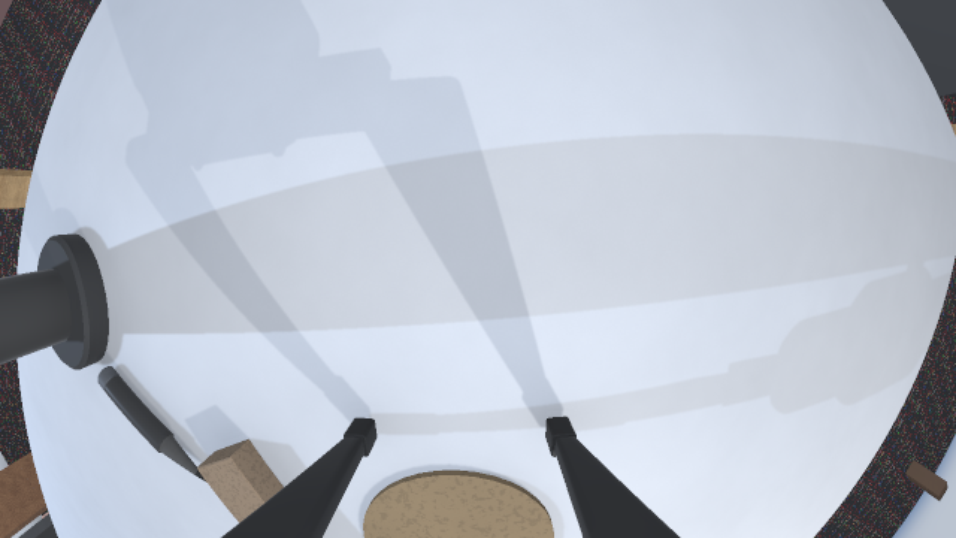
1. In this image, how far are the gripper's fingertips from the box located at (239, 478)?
4.5 inches
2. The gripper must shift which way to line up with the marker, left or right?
left
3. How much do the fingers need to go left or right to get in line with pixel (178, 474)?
7.4 inches left
